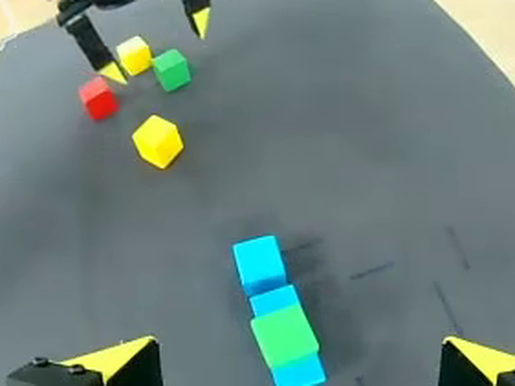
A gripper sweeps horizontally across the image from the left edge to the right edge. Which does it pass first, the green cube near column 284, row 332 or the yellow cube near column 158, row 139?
The yellow cube
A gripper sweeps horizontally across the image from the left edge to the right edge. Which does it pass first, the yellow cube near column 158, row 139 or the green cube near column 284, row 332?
The yellow cube
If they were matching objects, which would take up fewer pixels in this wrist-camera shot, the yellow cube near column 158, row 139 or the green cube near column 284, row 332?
The yellow cube
